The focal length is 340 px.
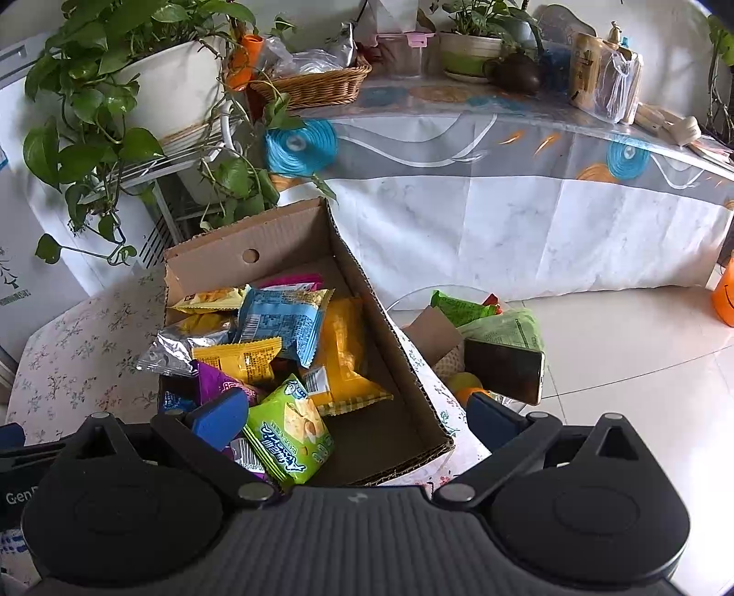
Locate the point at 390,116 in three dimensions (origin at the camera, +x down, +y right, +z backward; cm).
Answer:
(-26.5, 4.5, -40.5)

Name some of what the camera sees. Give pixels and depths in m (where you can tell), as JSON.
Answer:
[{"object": "brown teapot", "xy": [514, 69], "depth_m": 0.470}, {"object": "woven wicker basket", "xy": [317, 87], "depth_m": 0.422}, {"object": "white pot", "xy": [152, 87], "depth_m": 0.284}, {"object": "clear cover", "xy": [528, 184]}]

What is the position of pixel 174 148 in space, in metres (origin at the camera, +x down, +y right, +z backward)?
(-0.218, -0.241, -0.366)

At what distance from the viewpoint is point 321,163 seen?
45.4 cm

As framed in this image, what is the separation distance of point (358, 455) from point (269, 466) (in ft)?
0.273

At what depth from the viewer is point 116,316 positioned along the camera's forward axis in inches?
15.68

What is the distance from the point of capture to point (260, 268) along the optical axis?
1.227 feet

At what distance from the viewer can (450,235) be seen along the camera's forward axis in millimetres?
559

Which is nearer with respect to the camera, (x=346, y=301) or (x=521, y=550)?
(x=521, y=550)

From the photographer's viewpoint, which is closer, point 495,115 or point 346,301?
point 346,301

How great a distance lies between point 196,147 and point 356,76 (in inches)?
9.78

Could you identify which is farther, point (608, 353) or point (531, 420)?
point (608, 353)

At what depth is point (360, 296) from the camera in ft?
1.039

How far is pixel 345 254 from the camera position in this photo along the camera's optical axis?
33.3cm

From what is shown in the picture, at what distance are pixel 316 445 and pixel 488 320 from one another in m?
0.373

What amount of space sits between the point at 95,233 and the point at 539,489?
64.1 centimetres

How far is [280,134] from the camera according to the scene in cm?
41.5

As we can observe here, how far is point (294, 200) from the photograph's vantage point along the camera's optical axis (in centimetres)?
48.8
